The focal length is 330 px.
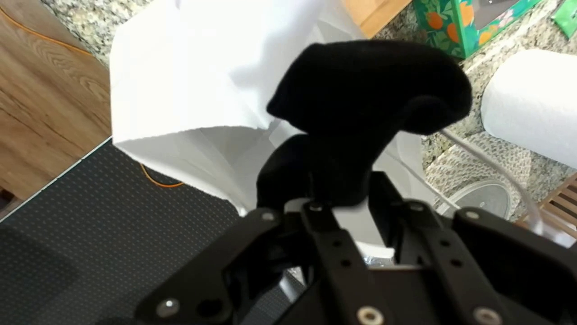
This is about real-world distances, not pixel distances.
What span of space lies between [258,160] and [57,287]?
1474 millimetres

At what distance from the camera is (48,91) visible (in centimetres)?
110.9

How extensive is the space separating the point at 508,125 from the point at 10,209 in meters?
1.57

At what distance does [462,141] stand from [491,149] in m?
0.09

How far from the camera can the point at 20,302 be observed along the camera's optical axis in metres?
1.40

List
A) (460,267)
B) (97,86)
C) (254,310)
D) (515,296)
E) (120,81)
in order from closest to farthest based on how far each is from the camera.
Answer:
(460,267) → (515,296) → (120,81) → (97,86) → (254,310)

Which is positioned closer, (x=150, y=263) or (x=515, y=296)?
(x=515, y=296)

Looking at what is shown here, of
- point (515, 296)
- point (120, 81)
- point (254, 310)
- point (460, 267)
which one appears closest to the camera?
point (460, 267)

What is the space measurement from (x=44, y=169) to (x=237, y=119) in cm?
136.9

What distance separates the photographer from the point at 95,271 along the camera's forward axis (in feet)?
4.78

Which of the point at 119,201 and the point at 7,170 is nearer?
the point at 7,170

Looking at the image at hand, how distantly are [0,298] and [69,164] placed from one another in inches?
26.27

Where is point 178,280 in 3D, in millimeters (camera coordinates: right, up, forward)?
(-30, -32, 89)

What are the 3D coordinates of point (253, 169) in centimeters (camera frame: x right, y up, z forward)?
(-5.0, -0.8, 44.4)

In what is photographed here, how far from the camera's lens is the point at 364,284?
7.9cm

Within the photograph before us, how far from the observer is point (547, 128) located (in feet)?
1.54

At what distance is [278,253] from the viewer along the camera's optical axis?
4.67 inches

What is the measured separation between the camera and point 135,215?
4.637 ft

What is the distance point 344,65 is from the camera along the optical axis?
11.3 centimetres

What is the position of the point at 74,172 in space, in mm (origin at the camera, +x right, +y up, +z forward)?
(-817, -35, 1251)

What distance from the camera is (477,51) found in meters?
0.52

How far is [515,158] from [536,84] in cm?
22.3

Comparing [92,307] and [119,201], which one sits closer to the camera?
[119,201]
